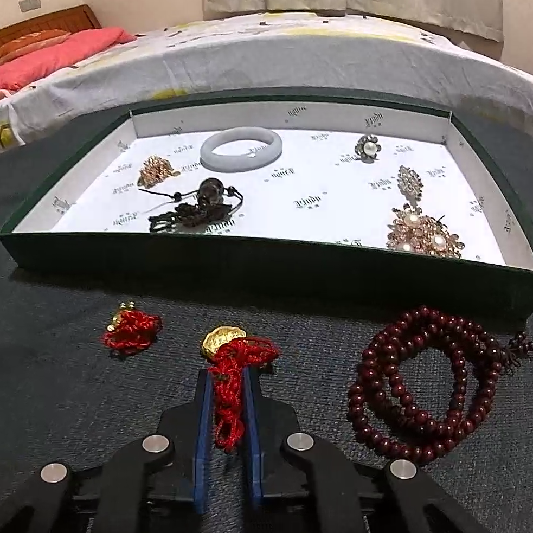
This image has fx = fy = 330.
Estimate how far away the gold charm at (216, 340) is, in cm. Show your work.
Real span: about 2.0 cm
Opposite edges: (201, 351), (239, 327)
Span in pixels = sqrt((239 - 201)^2 + (351 - 327)^2) = 45 px
Depth = focal length * real span / span in pixels = 330 * 2.0 / 45 = 14.7 cm
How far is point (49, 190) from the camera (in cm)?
22.8
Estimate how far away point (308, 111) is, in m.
0.27
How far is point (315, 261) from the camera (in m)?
0.13
